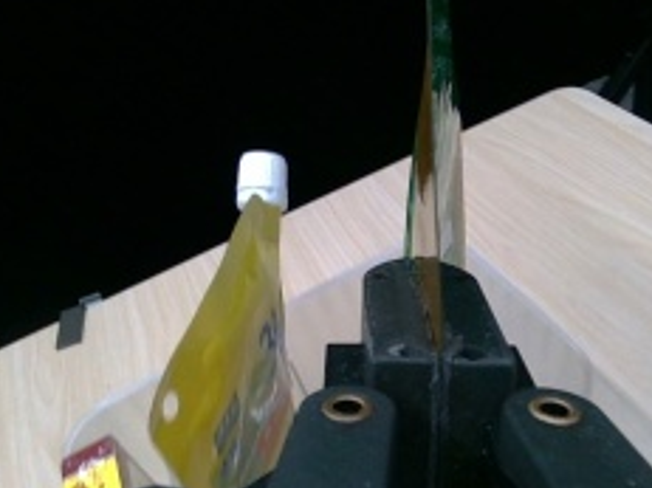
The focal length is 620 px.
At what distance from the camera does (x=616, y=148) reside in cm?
50.6

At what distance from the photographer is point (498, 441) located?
2.81 inches

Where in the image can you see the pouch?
(436, 136)

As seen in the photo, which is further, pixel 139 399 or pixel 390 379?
pixel 139 399

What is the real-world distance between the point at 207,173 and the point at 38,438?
0.595 m

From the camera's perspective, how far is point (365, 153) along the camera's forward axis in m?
1.057

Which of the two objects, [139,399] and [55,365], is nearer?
[139,399]

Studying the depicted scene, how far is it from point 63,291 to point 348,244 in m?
0.687

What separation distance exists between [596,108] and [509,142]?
0.288 feet

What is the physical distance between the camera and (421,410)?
7.7cm

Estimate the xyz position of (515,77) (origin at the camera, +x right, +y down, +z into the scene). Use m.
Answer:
(0.367, -0.322, 1.180)

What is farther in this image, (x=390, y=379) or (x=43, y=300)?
(x=43, y=300)

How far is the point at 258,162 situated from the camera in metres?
0.251

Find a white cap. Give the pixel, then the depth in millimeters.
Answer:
[261, 179], 248 millimeters

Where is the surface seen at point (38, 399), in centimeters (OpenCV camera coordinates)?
(-21.7, 11.8, 46.9)

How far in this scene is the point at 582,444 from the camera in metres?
0.062

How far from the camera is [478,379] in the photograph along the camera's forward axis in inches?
2.98

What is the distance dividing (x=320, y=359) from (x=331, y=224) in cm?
19.1

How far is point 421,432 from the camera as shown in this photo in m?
0.077
